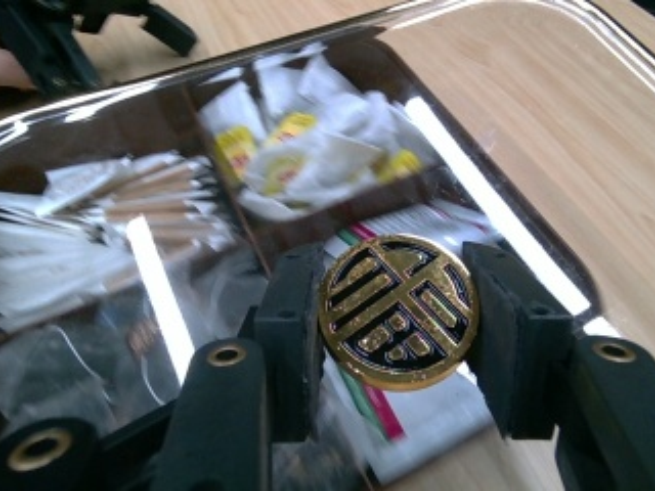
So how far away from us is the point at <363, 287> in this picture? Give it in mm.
Roughly 90 mm
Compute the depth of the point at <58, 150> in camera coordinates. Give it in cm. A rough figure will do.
Roughly 28 cm
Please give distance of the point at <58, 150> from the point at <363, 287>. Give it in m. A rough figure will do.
Roughly 0.26 m
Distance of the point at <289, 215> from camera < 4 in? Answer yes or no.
No
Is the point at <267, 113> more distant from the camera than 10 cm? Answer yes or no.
Yes
